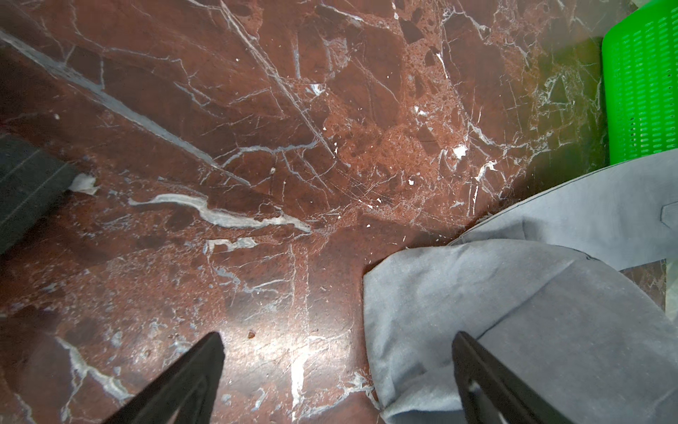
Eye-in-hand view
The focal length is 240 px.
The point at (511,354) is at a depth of 17.1 cm.
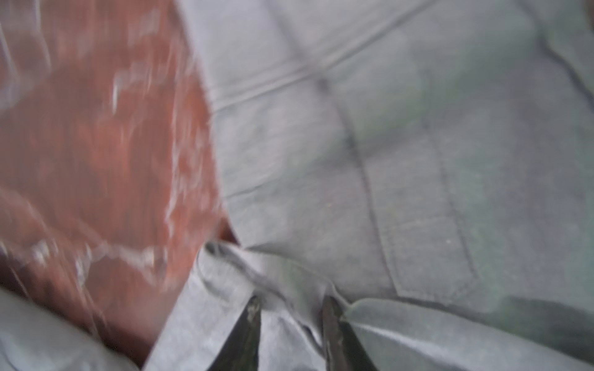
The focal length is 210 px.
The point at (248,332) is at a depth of 7.2 cm.
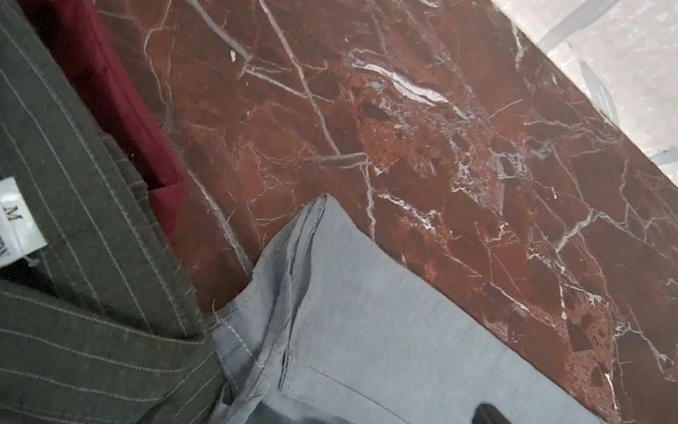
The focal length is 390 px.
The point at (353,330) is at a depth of 25.5 cm.
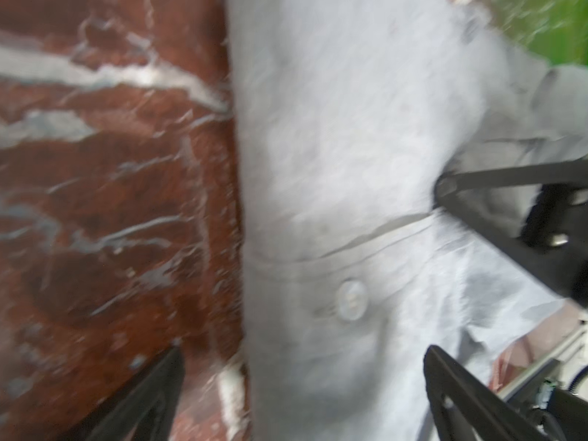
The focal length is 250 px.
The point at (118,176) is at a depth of 8.3 cm.
